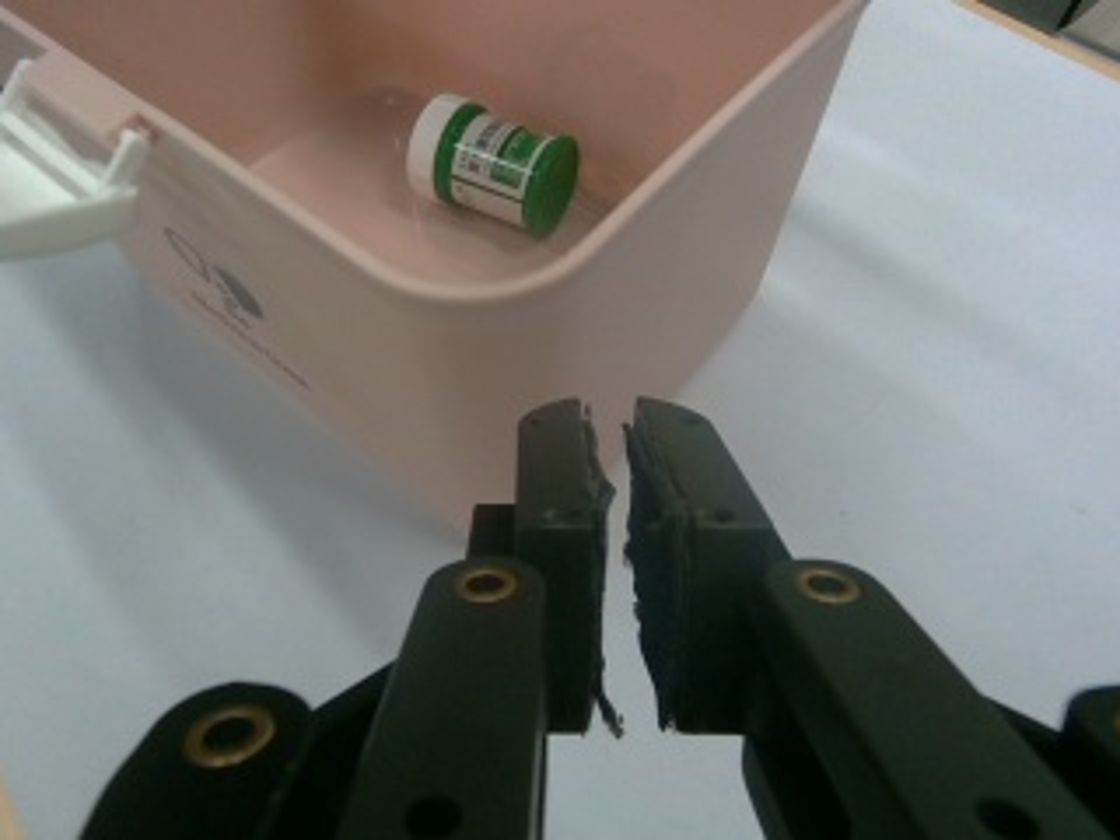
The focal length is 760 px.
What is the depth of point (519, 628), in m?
0.065
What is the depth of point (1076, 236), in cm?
30.2
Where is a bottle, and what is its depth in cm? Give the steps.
Location: (491, 166)
Edges: (414, 137), (573, 193)
Size in the image = √((573 - 414)² + (193 - 137)²) = 169 px
True size ≈ 6.4 cm
Depth = focal length · true size / size in the image = 760 · 6.4 / 169 = 28.8 cm
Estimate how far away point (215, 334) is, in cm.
28.0
